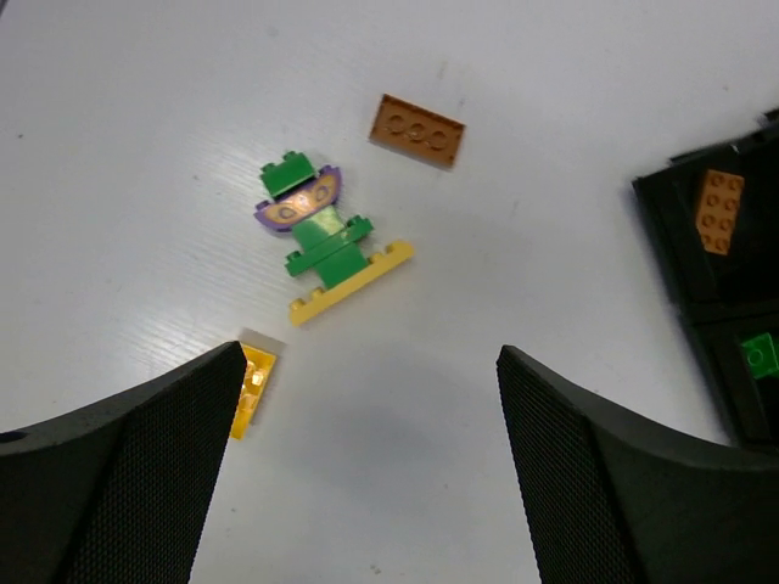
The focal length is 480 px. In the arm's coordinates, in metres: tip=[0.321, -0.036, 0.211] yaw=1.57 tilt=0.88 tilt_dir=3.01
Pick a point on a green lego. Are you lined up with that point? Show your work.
Green lego: at (280, 177)
Where the gripper would land, going straight down: (337, 315)
Gap right in the picture ≈ -0.039 m
Gap up in the picture ≈ 0.089 m
Picture right, in the arm's axes = (cos(yaw), sin(yaw)) = (cos(1.57), sin(1.57)) = (0.001, 1.000)
Picture up, in the arm's axes = (-sin(yaw), cos(yaw)) = (-1.000, 0.001)
Move = gap right × picture right + gap up × picture up = -0.039 × (0.001, 1.000) + 0.089 × (-1.000, 0.001) = (-0.089, -0.039) m
New position = tip + move = (0.321, -0.036) + (-0.089, -0.039) = (0.232, -0.075) m
Distance to move = √((-0.089)² + (-0.039)²) = 0.097 m
Lined up (within 0.02 m)? 0.097 ≥ 0.02, so no
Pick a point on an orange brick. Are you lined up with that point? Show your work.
Orange brick: at (409, 128)
Where the gripper would land, going straight down: (337, 315)
Gap right in the picture ≈ 0.049 m
Gap up in the picture ≈ 0.134 m
Picture right, in the arm's axes = (cos(yaw), sin(yaw)) = (cos(1.57), sin(1.57)) = (0.001, 1.000)
Picture up, in the arm's axes = (-sin(yaw), cos(yaw)) = (-1.000, 0.001)
Move = gap right × picture right + gap up × picture up = 0.049 × (0.001, 1.000) + 0.134 × (-1.000, 0.001) = (-0.134, 0.049) m
New position = tip + move = (0.321, -0.036) + (-0.134, 0.049) = (0.187, 0.013) m
Distance to move = √((-0.134)² + 0.049²) = 0.143 m
Lined up (within 0.02 m)? 0.143 ≥ 0.02, so no
